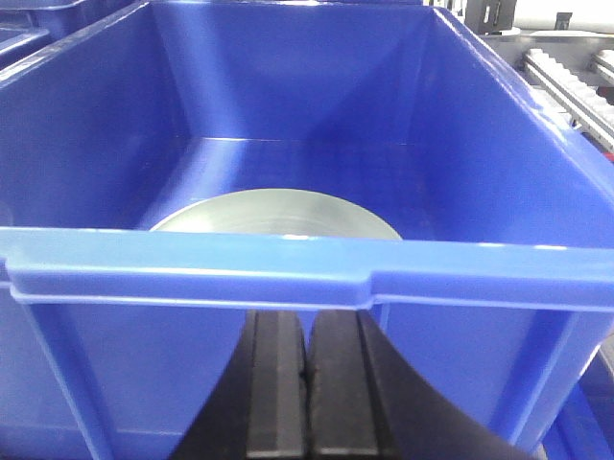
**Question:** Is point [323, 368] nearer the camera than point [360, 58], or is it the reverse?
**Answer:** Point [323, 368].

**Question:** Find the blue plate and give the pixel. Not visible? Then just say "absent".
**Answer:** absent

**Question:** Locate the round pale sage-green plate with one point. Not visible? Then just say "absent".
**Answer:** [279, 214]

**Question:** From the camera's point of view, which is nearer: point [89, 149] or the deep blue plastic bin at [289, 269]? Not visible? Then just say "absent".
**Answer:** The deep blue plastic bin at [289, 269].

